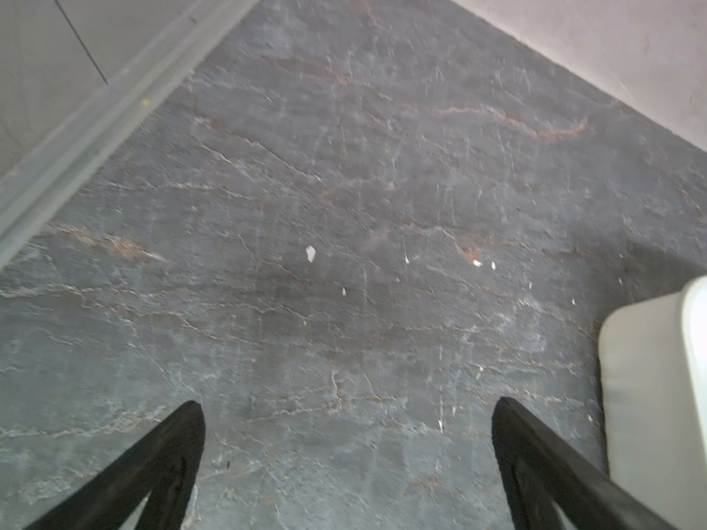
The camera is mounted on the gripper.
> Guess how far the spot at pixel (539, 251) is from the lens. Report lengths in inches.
About 9.6 in.
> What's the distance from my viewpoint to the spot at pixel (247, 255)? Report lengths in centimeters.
About 19.4 cm.
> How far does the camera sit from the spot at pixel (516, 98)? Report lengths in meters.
About 0.294 m.
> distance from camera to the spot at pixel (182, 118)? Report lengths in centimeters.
About 21.3 cm.
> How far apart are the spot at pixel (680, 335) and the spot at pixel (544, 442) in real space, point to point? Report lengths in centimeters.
About 16.8 cm.
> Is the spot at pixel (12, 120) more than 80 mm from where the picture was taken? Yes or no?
Yes.
